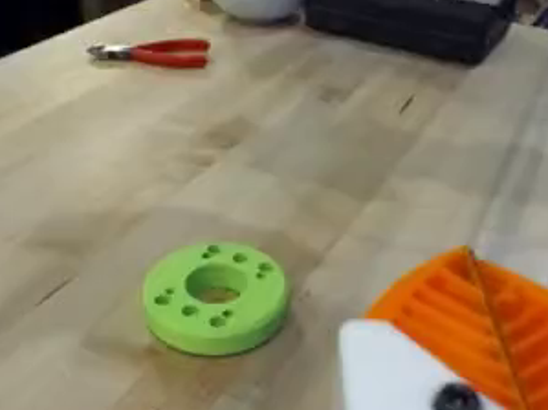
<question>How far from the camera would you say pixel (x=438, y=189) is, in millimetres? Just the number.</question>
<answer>548</answer>
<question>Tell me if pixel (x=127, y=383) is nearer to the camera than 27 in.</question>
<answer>Yes.</answer>
